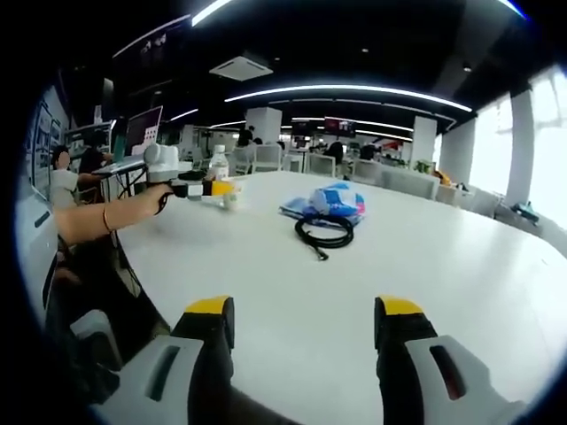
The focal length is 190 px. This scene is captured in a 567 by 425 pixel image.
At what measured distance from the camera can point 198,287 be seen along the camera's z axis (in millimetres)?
218

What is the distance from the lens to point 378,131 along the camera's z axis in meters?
4.887

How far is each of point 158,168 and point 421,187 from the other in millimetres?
1372

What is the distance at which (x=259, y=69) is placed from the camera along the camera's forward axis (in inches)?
108.85

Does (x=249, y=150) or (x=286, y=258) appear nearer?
(x=286, y=258)

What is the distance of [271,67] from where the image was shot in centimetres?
285.8

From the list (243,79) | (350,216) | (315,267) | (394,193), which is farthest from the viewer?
(243,79)

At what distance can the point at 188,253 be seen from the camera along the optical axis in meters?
0.287

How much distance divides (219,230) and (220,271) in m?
0.147

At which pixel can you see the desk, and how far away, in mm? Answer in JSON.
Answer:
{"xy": [425, 257], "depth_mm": 337}

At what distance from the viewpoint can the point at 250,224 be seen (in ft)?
1.419

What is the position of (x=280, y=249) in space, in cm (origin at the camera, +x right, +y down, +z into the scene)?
(-3.3, 5.9, 33.9)

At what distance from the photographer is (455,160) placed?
3.386 metres

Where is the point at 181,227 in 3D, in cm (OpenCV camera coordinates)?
(-27.6, 2.4, 37.9)

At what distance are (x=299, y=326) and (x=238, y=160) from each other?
410.2cm

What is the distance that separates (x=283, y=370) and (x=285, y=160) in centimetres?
398.0

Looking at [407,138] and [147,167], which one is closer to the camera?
[147,167]

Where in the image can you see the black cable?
[323,230]

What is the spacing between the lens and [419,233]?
1.504 feet
